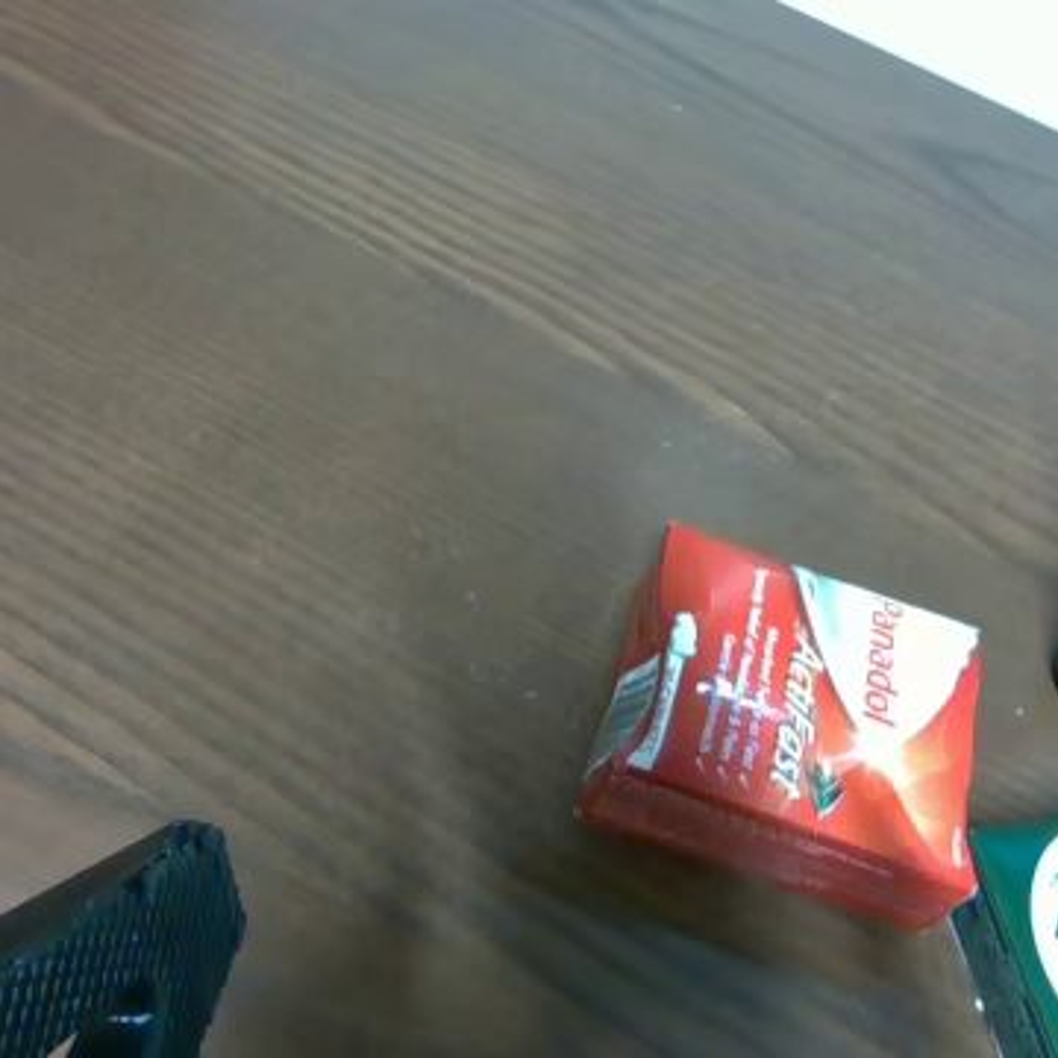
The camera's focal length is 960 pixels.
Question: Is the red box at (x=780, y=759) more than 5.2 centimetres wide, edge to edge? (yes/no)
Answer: Yes.

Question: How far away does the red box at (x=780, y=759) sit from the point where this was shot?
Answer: 8.1 inches.

